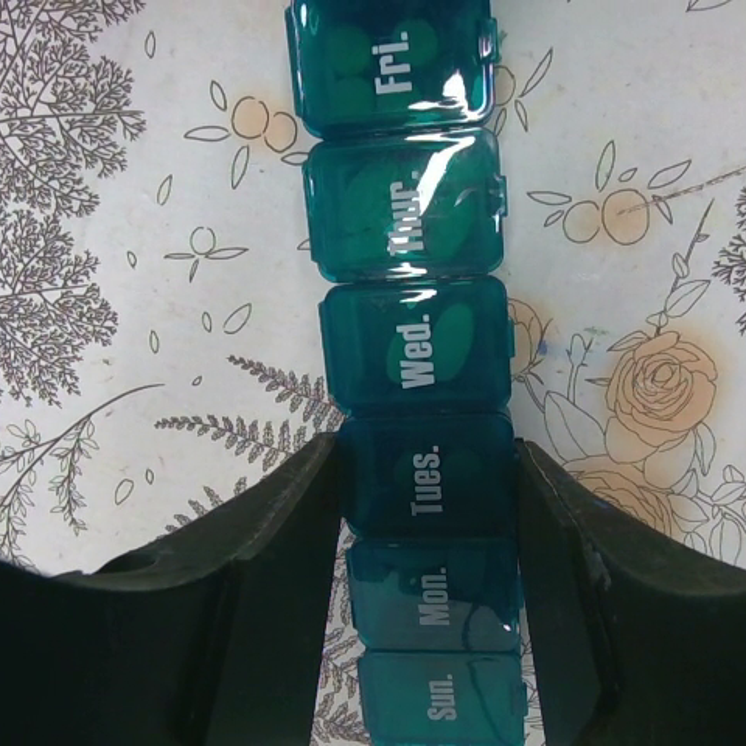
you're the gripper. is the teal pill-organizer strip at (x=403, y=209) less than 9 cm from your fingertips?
yep
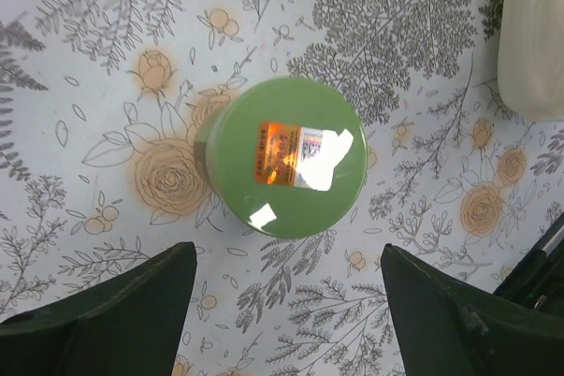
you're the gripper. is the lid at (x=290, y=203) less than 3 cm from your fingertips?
nope
